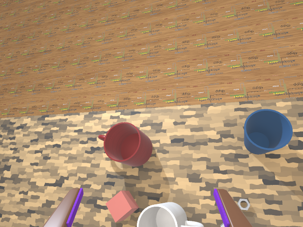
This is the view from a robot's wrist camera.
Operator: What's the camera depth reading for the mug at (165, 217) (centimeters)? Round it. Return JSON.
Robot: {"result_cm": 42}
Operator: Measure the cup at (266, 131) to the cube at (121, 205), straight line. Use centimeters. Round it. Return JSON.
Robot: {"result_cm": 33}
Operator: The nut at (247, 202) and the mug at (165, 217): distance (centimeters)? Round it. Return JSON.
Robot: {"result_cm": 17}
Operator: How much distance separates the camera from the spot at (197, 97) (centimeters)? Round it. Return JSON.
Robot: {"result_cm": 130}
